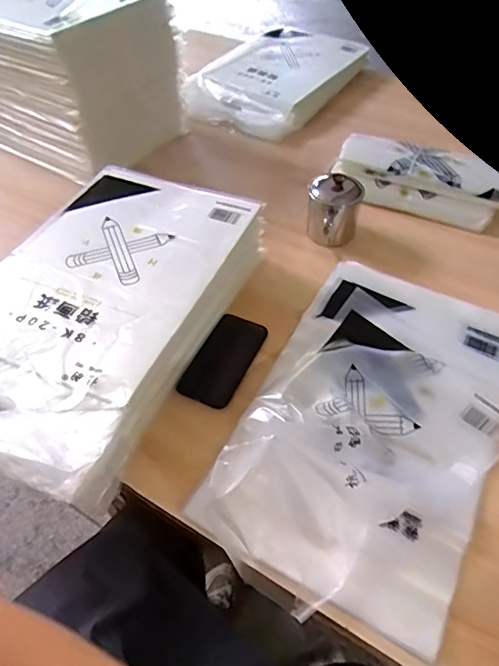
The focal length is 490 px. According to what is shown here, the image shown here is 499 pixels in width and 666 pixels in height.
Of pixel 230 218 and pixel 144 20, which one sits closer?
pixel 230 218

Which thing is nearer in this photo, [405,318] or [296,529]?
[296,529]

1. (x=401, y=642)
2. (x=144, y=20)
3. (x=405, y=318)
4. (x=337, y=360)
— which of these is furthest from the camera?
(x=144, y=20)

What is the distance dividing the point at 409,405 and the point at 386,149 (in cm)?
53.1

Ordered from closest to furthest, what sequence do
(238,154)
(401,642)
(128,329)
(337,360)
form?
(401,642)
(128,329)
(337,360)
(238,154)

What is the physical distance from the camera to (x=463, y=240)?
0.907m

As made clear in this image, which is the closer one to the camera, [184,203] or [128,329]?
[128,329]

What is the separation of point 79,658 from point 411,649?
331 millimetres

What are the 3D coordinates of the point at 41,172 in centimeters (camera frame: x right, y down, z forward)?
(-45.3, -34.8, 105.8)

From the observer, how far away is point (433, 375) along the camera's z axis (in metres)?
0.669

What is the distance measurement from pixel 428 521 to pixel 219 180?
786mm

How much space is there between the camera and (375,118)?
1.179 meters

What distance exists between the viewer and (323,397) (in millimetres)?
614

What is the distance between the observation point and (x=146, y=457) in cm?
59.8

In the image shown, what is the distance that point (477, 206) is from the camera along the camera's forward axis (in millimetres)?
876

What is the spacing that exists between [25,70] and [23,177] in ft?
0.759

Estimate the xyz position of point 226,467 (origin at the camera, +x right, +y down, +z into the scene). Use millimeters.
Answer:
(-18, 107, 389)

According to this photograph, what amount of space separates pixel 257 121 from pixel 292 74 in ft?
0.681

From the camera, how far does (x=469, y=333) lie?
2.378ft

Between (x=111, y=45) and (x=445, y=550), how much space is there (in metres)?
0.924

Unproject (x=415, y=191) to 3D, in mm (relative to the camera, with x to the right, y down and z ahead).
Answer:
(311, -264, 910)

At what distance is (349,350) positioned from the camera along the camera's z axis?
68.0 centimetres

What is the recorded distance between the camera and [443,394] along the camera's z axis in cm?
65.1
